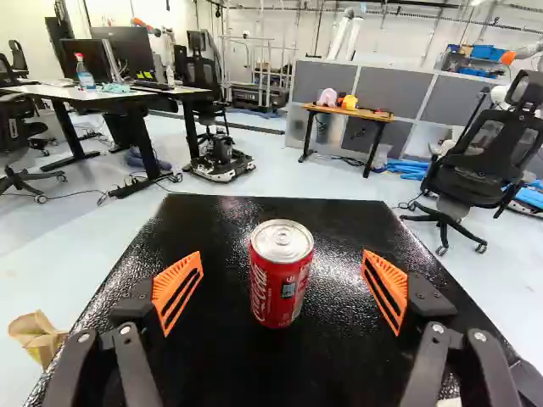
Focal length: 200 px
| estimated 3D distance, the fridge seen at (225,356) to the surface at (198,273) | 85 mm |
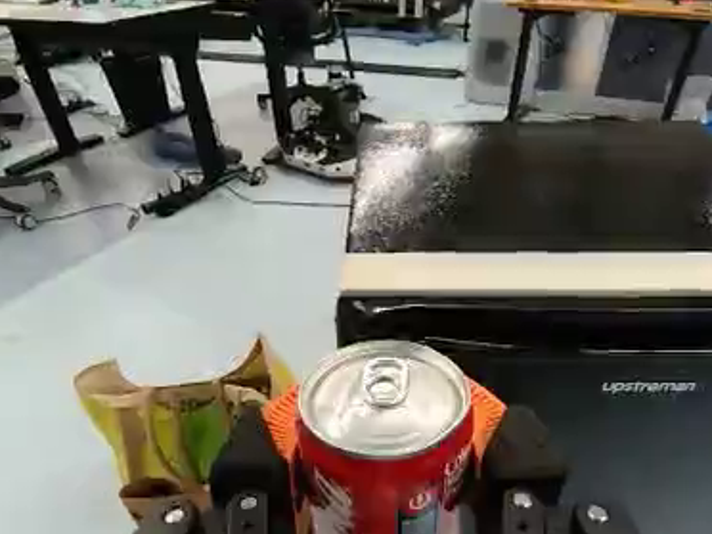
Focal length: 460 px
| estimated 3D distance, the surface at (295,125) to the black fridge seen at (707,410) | 2778 mm |
